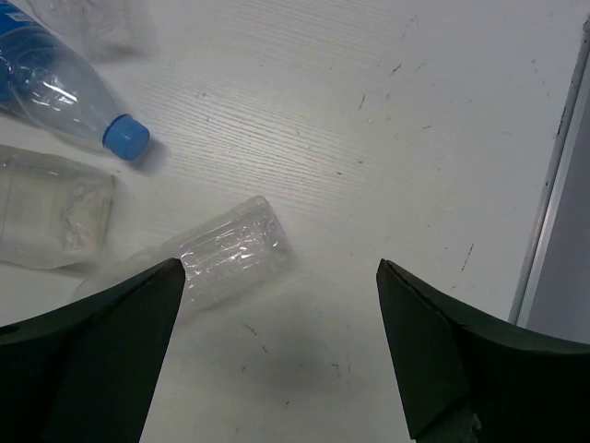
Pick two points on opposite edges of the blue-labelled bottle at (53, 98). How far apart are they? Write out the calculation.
Actual size ≈ 6.4 cm
Edges: (35, 122), (84, 60)
Apparent size = √((84 - 35)² + (122 - 60)²) = 79 px
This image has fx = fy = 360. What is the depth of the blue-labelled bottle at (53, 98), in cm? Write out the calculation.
Depth = focal length × actual size / apparent size = 360 × 6.4 / 79 = 29.2 cm
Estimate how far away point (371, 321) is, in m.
0.330
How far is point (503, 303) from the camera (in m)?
0.336
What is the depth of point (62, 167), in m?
0.304
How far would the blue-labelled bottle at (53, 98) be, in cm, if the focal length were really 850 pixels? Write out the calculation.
Depth = focal length × actual size / apparent size = 850 × 6.4 / 79 = 68.9 cm
